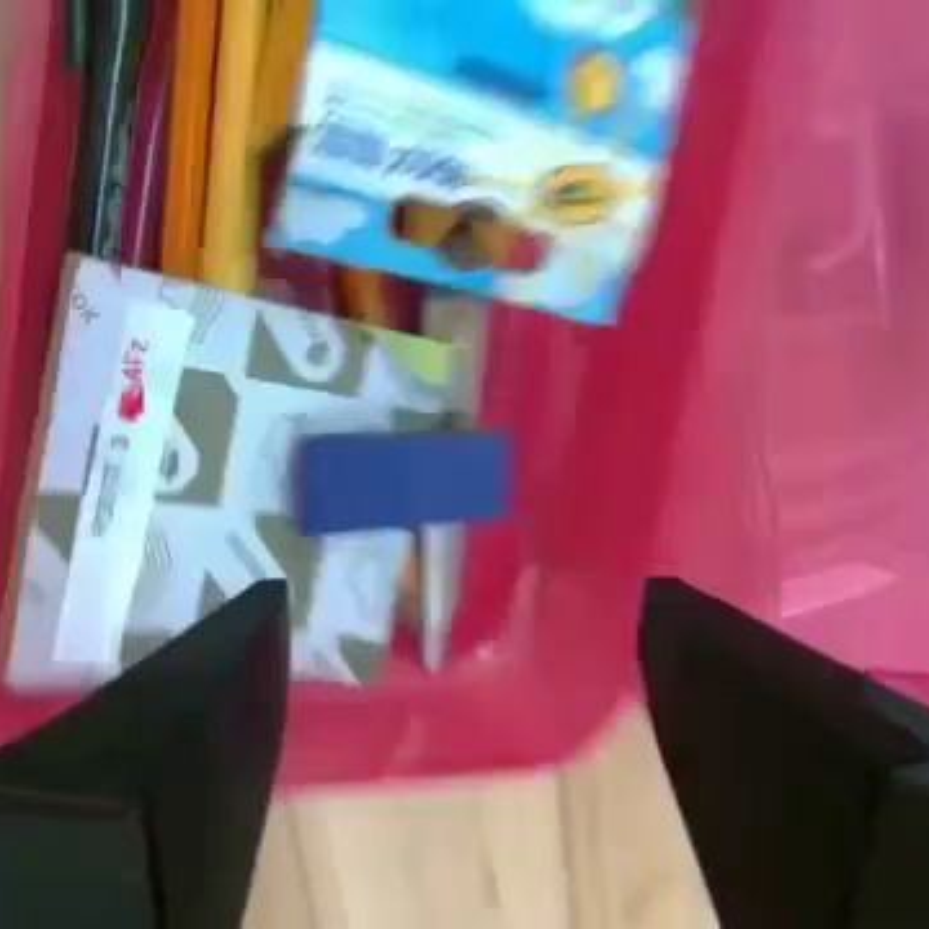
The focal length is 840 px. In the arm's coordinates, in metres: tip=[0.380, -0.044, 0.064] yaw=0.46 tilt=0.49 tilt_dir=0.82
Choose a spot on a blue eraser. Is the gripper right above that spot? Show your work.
Blue eraser: pixel (378, 478)
Going straight down, the gripper lands at: (310, 520)
Error right in the image ≈ 0.013 m
Error up in the image ≈ 0.007 m
Image right, in the arm's axes = (cos(yaw), sin(yaw)) = (cos(0.46), sin(0.46)) = (0.896, 0.444)
Image up, in the arm's axes = (-sin(yaw), cos(yaw)) = (-0.444, 0.896)
Move = error right × image right + error up × image up = 0.013 × (0.896, 0.444) + 0.007 × (-0.444, 0.896) = (0.009, 0.012) m
Target = tip + move = (0.380, -0.044) + (0.009, 0.012) = (0.389, -0.032) m
Length of the move = √(0.009² + 0.012²) = 0.015 m
Lined up (within 0.02 m)? 0.015 < 0.02, so yes
